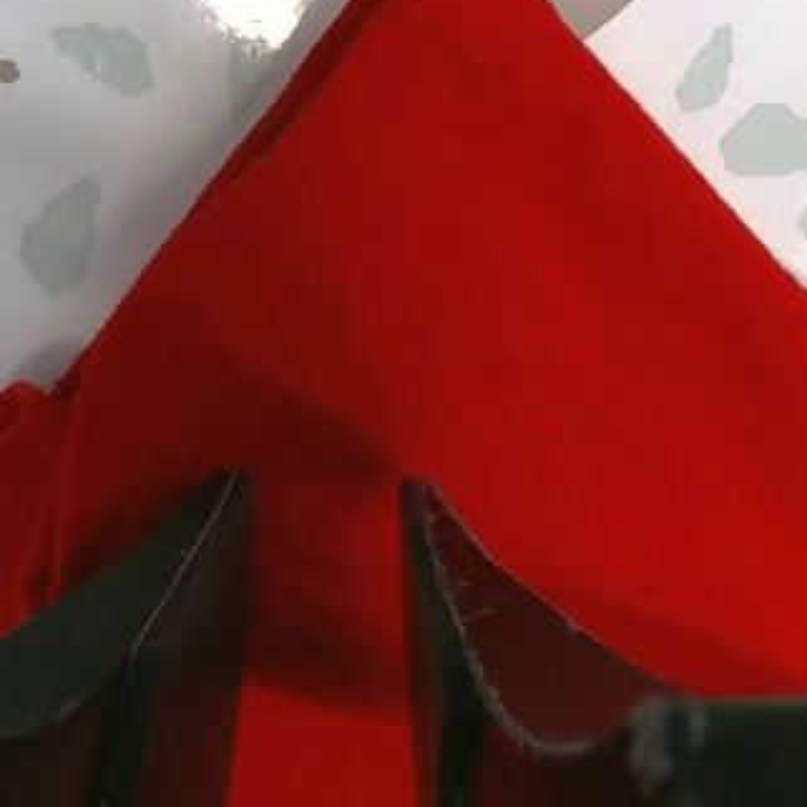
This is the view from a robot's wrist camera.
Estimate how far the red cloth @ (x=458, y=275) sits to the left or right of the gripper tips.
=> Approximately 0.8 inches to the right.
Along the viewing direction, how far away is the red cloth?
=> About 6.1 inches.
